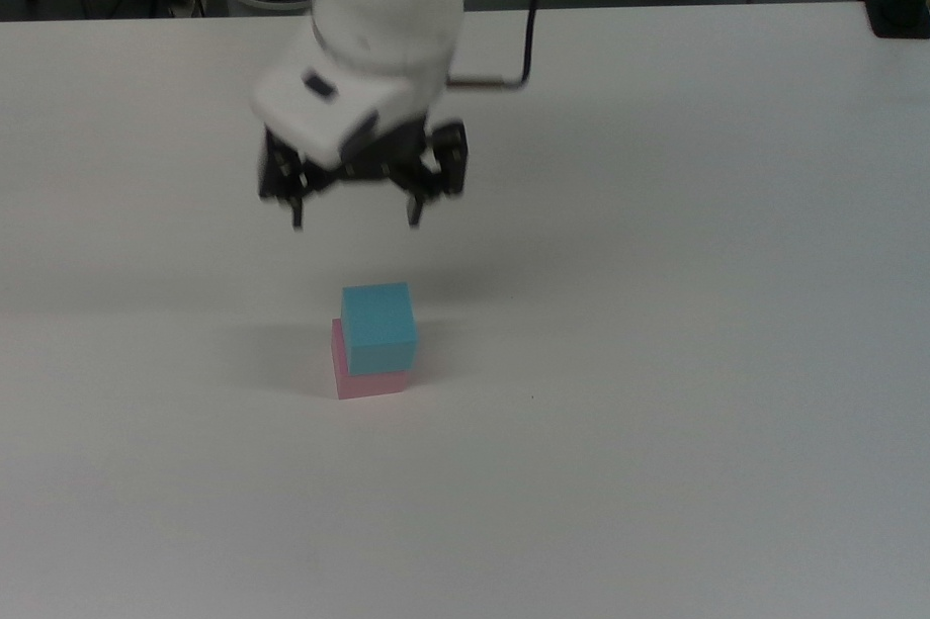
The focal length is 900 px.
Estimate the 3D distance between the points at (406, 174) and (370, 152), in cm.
6.2
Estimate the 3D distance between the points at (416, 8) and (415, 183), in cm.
18.8
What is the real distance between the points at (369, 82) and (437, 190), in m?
0.182
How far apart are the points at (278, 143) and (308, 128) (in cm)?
11.0
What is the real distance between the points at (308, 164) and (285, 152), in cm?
3.9
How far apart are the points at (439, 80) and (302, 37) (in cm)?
8.5
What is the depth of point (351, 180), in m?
0.649
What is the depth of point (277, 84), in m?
0.510
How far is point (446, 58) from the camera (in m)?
0.523
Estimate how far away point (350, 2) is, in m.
0.476
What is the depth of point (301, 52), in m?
0.513
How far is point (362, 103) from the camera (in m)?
0.504
